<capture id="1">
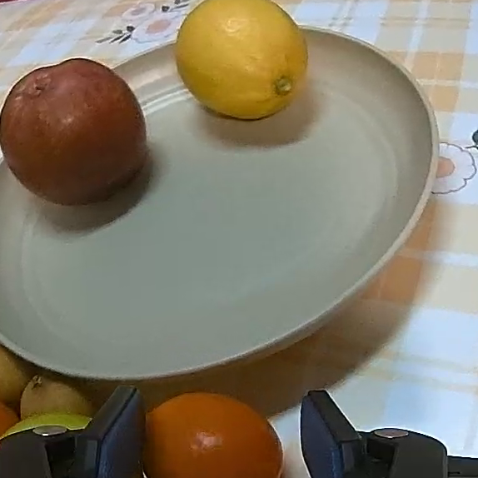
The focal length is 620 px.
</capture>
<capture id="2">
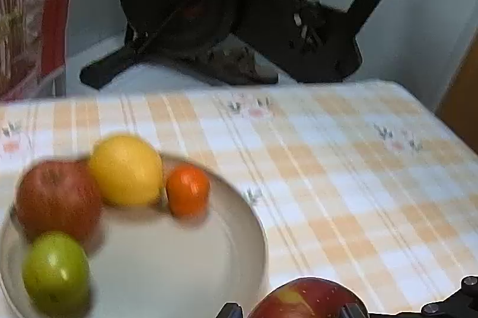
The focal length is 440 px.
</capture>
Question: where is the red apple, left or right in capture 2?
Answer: left

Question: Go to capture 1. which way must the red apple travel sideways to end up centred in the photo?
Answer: right

